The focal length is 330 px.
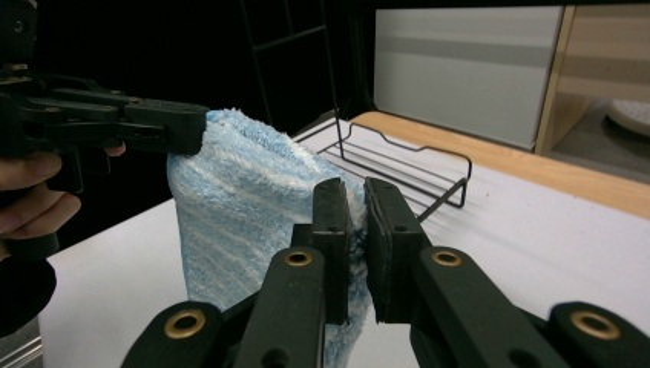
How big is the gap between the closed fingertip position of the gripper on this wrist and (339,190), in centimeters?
0.8

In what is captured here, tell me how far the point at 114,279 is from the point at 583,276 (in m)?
0.467

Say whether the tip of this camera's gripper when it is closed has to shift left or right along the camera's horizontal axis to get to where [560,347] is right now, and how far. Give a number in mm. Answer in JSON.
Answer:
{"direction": "right", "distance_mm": 29}

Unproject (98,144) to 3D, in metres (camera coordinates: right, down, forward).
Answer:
(-0.115, -0.020, 0.168)

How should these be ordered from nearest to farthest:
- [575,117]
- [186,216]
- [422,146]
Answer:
[186,216] → [422,146] → [575,117]

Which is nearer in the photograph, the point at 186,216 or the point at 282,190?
the point at 282,190

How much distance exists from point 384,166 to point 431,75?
1271 millimetres

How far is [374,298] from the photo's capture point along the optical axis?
3.39 inches

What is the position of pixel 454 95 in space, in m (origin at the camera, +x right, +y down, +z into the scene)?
(0.603, -0.407, 1.539)

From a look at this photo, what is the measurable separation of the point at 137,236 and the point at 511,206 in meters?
0.457

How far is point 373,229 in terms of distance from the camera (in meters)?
0.091

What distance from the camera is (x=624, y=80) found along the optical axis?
3.586 feet

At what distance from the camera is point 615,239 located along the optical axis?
0.311 metres

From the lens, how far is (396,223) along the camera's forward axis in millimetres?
83

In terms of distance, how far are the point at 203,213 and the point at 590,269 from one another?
1.067ft

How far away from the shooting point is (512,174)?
0.447 meters

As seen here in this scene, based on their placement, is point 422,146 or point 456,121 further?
point 456,121

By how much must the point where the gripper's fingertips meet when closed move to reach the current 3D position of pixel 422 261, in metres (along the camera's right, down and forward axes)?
(0.012, 0.010, -0.043)

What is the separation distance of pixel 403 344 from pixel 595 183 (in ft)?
1.090

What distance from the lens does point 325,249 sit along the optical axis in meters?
0.078

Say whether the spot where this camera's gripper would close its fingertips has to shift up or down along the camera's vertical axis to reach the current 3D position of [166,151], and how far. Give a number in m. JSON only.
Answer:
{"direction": "up", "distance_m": 0.024}

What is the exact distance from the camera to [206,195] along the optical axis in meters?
0.167

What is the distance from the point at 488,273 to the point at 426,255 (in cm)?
27.3

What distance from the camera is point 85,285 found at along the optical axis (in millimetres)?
368

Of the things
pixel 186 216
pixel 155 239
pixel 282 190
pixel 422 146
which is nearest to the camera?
pixel 282 190

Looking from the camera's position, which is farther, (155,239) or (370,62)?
(370,62)

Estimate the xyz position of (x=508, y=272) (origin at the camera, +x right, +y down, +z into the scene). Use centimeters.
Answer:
(16.7, 8.0, 30.1)
